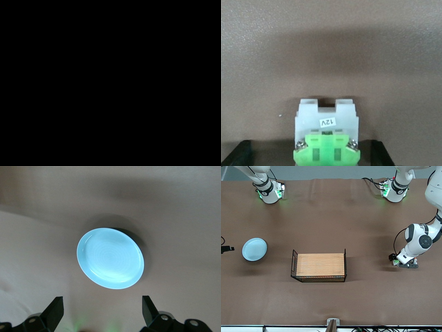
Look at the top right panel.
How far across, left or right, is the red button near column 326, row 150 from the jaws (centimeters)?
Right: 1.1 cm
